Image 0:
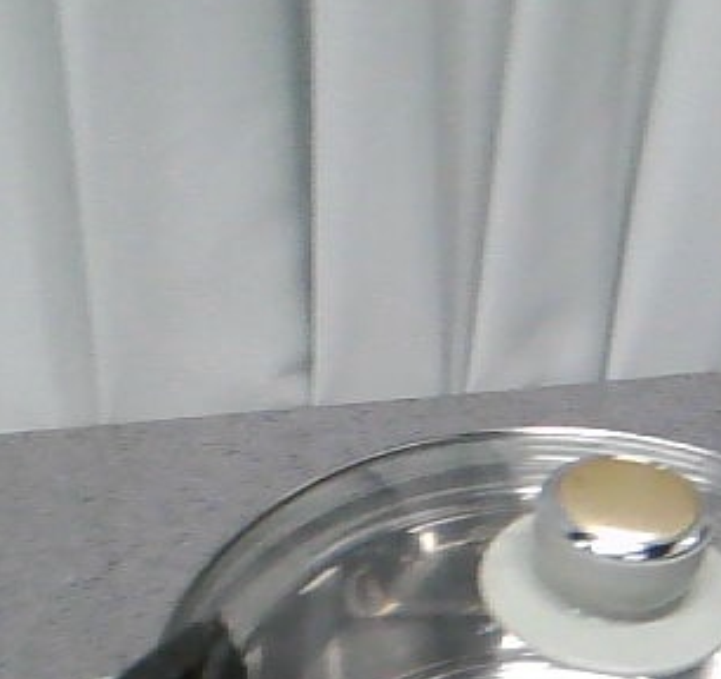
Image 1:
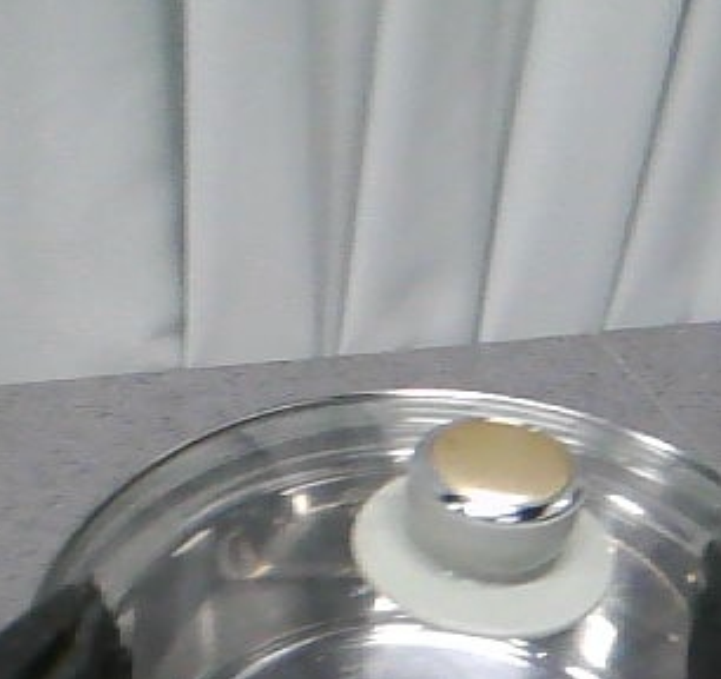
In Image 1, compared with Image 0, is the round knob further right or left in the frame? left
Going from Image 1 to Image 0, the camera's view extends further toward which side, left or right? left
